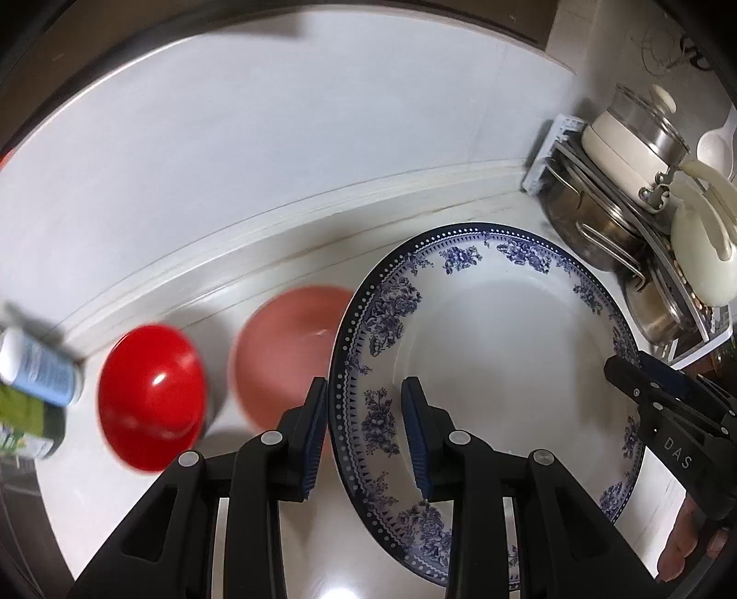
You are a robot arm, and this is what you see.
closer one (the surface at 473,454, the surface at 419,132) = the surface at 473,454
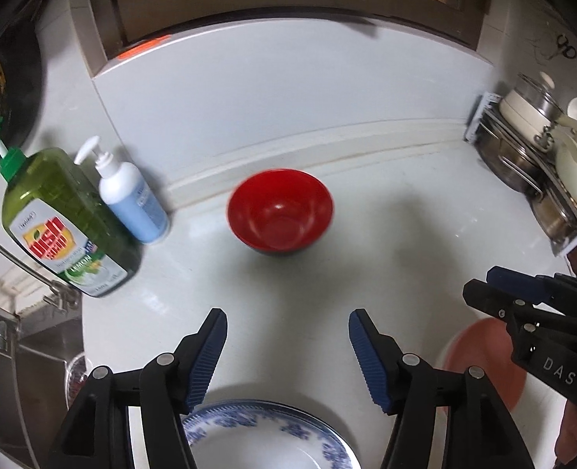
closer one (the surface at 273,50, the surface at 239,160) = the surface at 273,50
